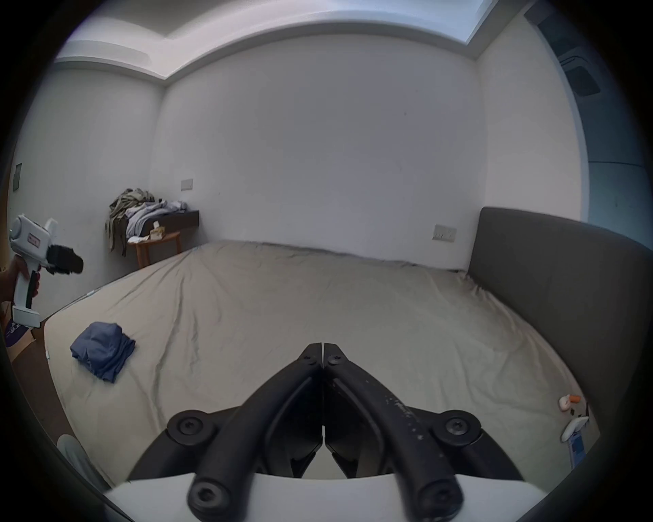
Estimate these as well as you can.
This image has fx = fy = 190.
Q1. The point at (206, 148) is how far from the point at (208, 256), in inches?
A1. ~41.0 inches

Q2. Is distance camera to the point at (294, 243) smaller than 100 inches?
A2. Yes

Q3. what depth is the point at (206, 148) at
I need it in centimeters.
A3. ~128.3 centimeters

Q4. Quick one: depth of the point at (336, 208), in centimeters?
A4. ~127.5 centimeters

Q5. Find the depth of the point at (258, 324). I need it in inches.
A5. ~21.5 inches

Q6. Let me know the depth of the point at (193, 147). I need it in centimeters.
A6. ~129.6 centimeters

